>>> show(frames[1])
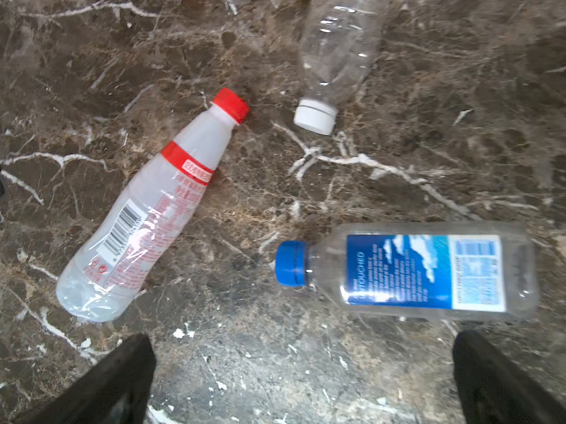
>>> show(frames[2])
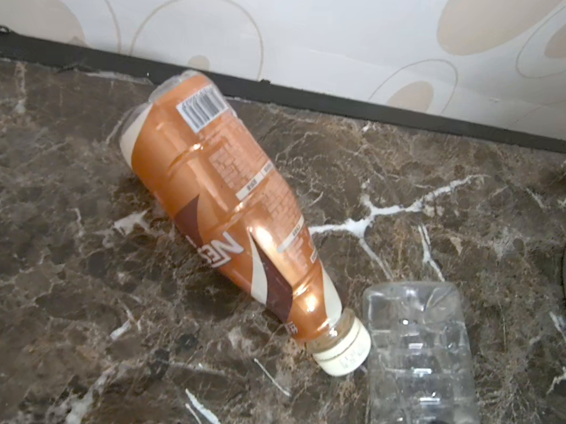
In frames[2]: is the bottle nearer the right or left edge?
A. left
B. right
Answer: A. left
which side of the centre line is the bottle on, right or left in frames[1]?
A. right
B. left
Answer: B. left
